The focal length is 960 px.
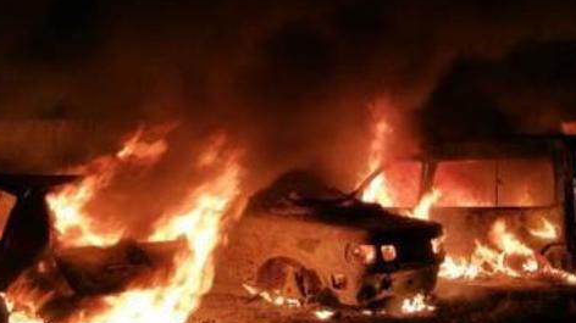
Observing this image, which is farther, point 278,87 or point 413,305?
point 278,87

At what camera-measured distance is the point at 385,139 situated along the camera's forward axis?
12.3 meters

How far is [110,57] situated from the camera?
49.5 ft

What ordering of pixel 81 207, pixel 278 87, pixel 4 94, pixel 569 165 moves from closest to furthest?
pixel 81 207 → pixel 569 165 → pixel 278 87 → pixel 4 94

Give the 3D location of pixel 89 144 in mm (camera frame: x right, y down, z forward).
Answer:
(-3524, -305, 17118)

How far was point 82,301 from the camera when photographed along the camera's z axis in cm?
807

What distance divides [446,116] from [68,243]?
5.79m

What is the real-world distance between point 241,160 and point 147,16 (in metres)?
4.45

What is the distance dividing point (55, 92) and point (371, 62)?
5.90 meters

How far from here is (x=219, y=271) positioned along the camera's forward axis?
33.7 ft

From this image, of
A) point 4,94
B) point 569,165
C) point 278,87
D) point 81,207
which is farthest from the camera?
point 4,94

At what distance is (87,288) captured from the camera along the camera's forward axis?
319 inches

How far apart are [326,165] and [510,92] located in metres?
3.14

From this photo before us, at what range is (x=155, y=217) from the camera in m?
9.22

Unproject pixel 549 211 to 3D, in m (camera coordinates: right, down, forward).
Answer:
(2.90, 0.55, 10.69)

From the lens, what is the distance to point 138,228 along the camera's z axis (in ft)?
29.3

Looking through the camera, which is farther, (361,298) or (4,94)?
(4,94)

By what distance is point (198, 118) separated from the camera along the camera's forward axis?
40.6ft

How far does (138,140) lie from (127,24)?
209 inches

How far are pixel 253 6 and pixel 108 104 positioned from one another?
10.8ft

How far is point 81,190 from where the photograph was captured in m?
8.74

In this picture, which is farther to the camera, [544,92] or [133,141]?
[544,92]

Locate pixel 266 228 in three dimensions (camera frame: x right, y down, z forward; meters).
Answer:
(-0.22, 0.69, 9.94)
